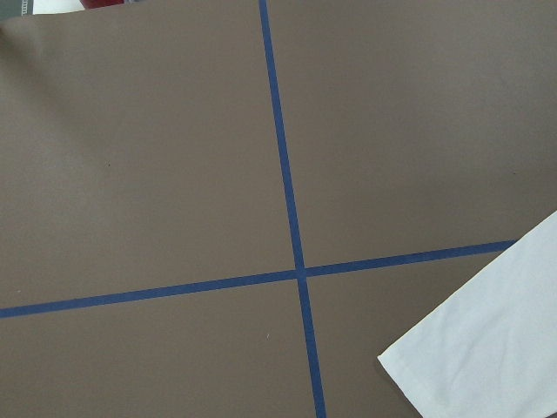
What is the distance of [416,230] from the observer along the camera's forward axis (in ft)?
1.468

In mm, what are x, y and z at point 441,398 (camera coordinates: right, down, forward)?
(160, 184, 397)

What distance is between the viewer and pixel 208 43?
532 millimetres

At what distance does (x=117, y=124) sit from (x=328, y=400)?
40.0 cm

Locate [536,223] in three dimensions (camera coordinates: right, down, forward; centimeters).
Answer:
(28.3, 1.3, 44.3)

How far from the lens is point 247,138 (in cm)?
49.0

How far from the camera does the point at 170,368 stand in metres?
0.419

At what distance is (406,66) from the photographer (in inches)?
19.98

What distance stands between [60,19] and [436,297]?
1.971ft

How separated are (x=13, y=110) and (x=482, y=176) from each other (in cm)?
58.3

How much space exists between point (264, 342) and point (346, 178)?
0.667 feet

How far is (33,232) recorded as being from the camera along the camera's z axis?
1.539 ft

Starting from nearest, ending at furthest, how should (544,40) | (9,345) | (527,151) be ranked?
(9,345) → (527,151) → (544,40)

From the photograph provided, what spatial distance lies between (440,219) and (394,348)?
0.492 feet

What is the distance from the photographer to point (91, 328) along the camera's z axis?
1.425 ft

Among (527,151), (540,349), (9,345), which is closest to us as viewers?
(540,349)

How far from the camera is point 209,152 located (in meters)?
0.487

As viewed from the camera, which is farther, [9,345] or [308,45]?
[308,45]

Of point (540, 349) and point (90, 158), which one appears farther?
point (90, 158)

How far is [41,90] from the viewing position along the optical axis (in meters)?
0.524

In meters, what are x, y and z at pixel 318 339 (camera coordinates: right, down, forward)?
(0.042, 0.132, 0.420)

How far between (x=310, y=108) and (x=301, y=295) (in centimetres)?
22.6

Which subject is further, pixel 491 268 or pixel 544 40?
pixel 544 40
